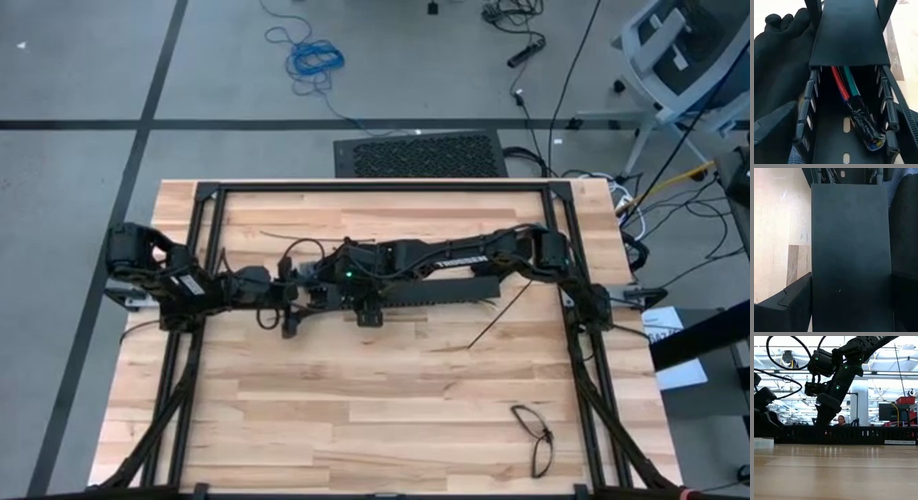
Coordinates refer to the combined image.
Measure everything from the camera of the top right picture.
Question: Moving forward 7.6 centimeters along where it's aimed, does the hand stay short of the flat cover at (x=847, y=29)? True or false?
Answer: False.

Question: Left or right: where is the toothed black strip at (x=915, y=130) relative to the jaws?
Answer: Right, no doubt.

